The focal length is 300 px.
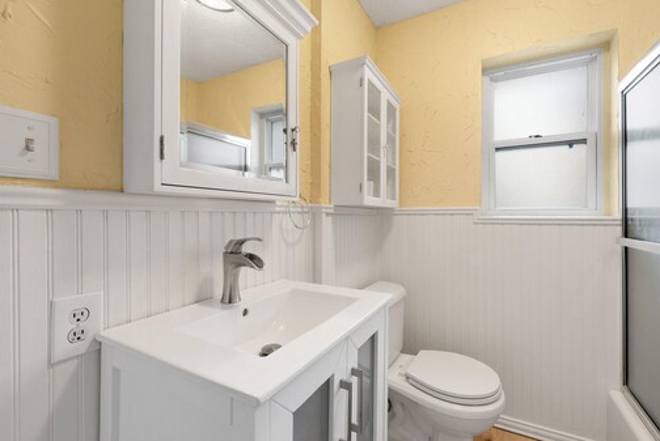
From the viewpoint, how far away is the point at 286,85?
1050mm

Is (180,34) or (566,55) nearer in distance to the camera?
(180,34)

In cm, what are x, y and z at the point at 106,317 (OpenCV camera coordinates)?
(-48, 21, 68)

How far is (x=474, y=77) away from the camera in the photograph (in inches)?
65.3

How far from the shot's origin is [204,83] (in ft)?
2.62

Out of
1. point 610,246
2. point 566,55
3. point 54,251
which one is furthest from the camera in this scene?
point 566,55

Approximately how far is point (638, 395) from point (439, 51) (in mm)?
1921

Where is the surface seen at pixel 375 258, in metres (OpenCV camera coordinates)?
(0.29, 0.23, 1.85)

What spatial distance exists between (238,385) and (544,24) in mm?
2060

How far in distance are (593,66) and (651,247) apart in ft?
3.63

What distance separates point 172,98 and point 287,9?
542mm

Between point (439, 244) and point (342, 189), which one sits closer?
point (342, 189)

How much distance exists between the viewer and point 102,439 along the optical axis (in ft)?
2.17

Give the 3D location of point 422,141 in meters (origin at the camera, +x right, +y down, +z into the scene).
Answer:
(0.57, -0.48, 1.80)

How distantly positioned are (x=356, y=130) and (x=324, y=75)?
298 mm

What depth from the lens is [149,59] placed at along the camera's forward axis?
66 centimetres

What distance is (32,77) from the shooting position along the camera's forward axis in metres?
0.59

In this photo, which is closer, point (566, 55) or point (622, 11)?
point (622, 11)

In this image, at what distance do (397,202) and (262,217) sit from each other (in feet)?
3.15

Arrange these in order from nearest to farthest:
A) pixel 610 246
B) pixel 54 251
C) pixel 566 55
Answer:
pixel 54 251 < pixel 610 246 < pixel 566 55

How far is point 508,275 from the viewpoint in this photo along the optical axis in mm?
1539

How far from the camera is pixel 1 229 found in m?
0.55

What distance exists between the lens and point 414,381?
131 centimetres
